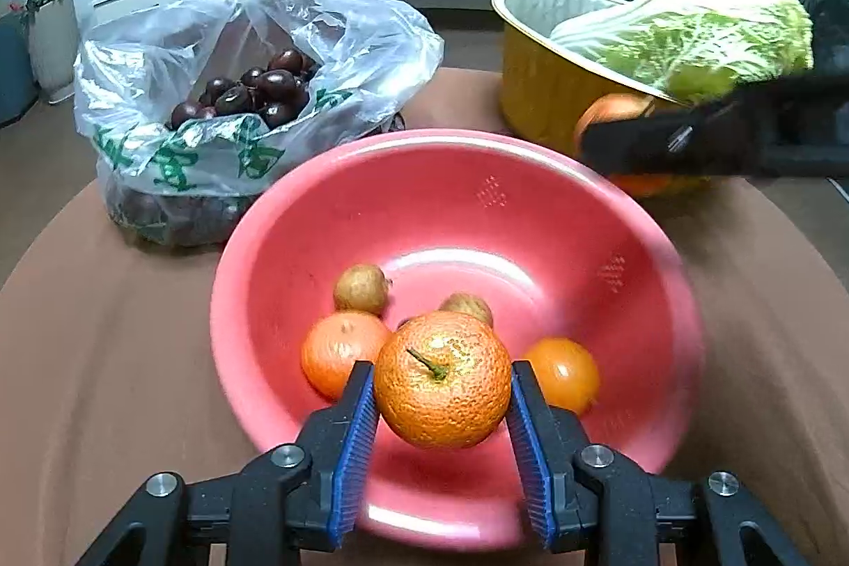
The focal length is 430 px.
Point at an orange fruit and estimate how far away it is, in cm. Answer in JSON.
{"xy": [444, 370], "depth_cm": 10.2}
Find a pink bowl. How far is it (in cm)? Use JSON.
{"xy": [502, 219], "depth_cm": 23.6}
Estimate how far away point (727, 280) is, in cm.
25.2
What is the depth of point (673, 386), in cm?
13.6
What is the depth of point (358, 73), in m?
0.207
